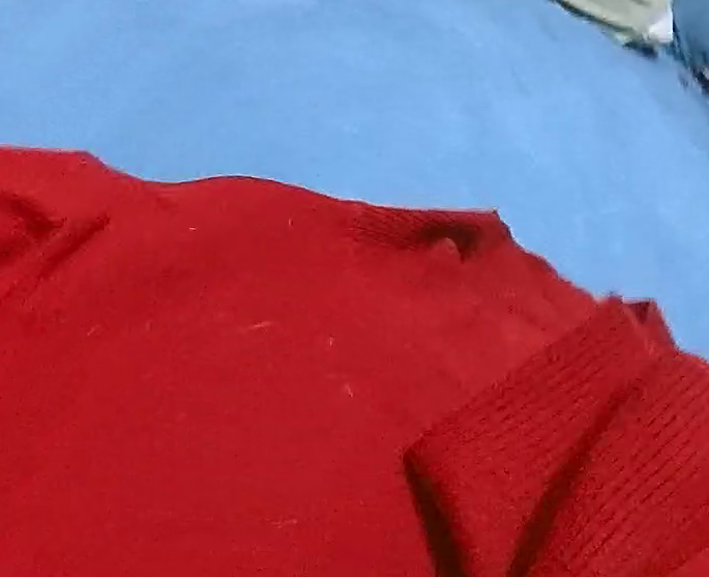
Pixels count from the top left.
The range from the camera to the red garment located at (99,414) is 16.3 centimeters.
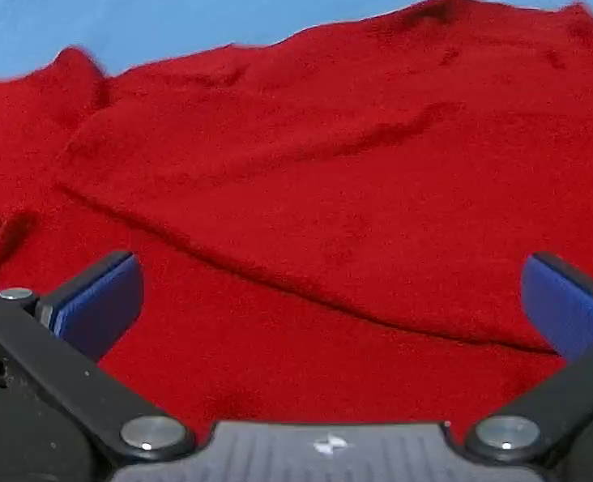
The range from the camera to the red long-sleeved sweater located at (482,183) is 25.4 centimeters.
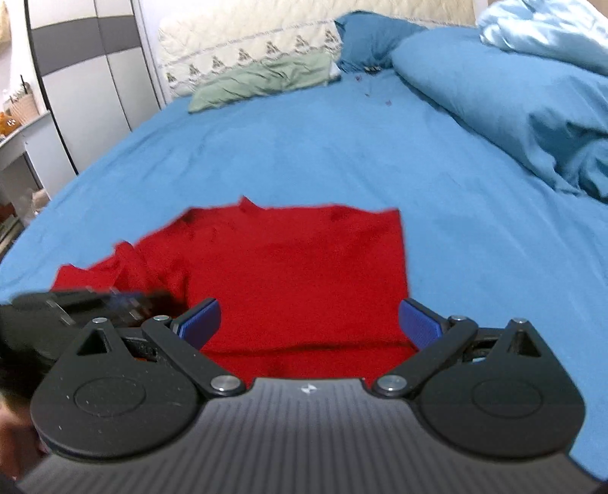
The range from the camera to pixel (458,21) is 104.1 centimeters.
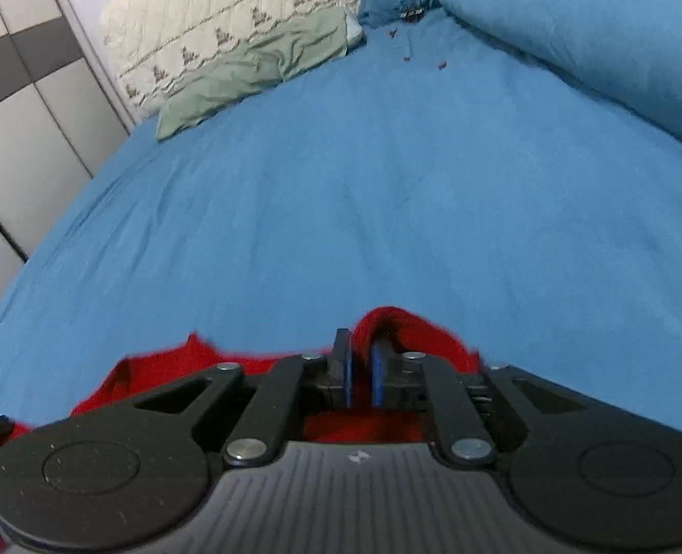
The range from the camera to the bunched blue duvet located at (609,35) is 21.9 centimeters.
